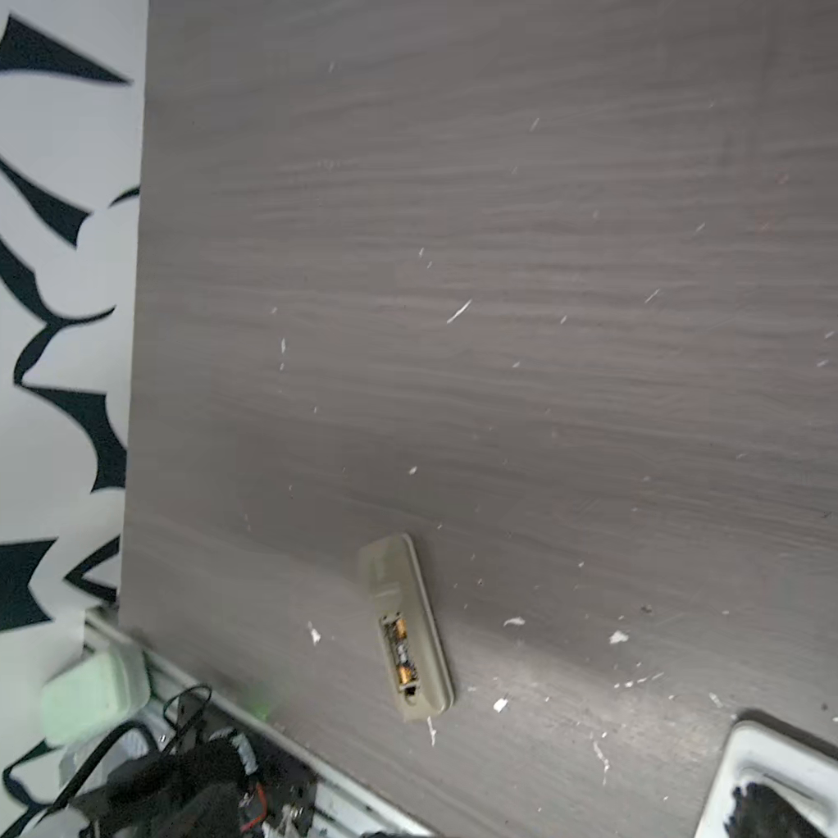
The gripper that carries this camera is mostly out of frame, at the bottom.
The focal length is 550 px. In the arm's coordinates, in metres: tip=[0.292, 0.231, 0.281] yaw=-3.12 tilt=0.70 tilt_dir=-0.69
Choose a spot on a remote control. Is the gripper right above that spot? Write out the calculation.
Remote control: pixel (406, 628)
Spot straight below the gripper: (729, 575)
Offset right in the image ≈ -0.223 m
Offset up in the image ≈ -0.053 m
Image right, in the arm's axes = (cos(yaw), sin(yaw)) = (cos(-3.12), sin(-3.12)) = (-1.000, -0.022)
Image up, in the arm's axes = (-sin(yaw), cos(yaw)) = (0.022, -1.000)
Move = offset right × image right + offset up × image up = -0.223 × (-1.000, -0.022) + (-0.053) × (0.022, -1.000) = (0.222, 0.058) m
Target = tip + move = (0.292, 0.231) + (0.222, 0.058) = (0.514, 0.289) m
Length of the move = √(0.222² + 0.058²) = 0.229 m
Lined up (within 0.02 m)? 0.229 ≥ 0.02, so no
